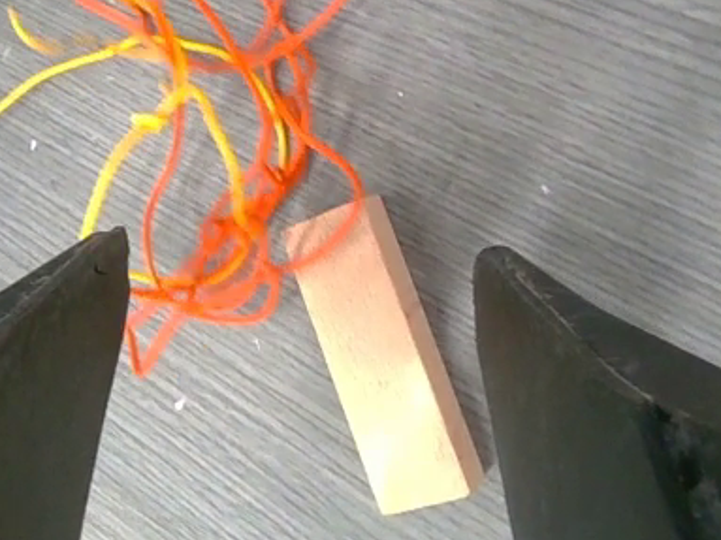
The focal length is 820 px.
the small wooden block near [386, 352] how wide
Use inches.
About 1.1 inches.

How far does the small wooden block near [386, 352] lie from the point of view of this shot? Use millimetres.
198 millimetres from the camera.

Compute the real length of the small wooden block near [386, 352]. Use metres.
Maybe 0.075 metres.

